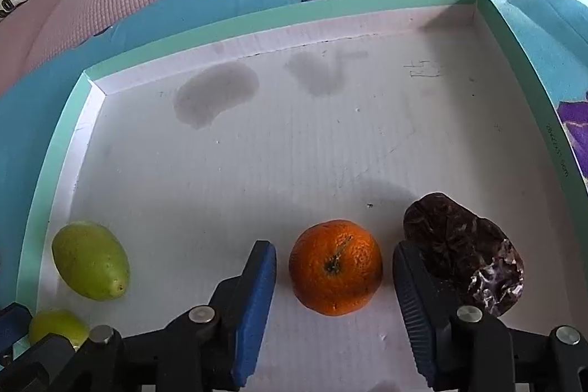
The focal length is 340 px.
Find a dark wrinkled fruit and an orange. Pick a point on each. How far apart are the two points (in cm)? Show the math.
Dark wrinkled fruit: at (465, 248), depth ≈ 11.0 cm
Orange: at (334, 258), depth ≈ 11.6 cm
Offset across the image ≈ 4.6 cm
Depth offset = 11.6 − 11.0 = 0.6 cm
Distance = √(offset across the image² + depth offset²) = √(4.6² + 0.6²) = 4.6 cm
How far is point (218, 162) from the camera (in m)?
0.180
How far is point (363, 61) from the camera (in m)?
0.199
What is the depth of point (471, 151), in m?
0.159
